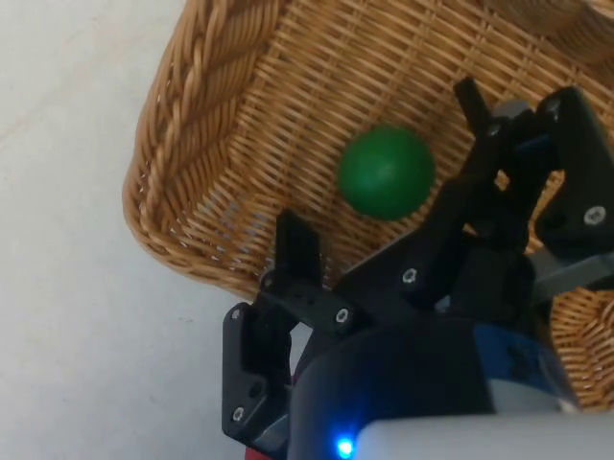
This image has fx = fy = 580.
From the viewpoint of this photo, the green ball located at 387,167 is 25.0 cm away.
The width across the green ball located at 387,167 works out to 4.2 cm.
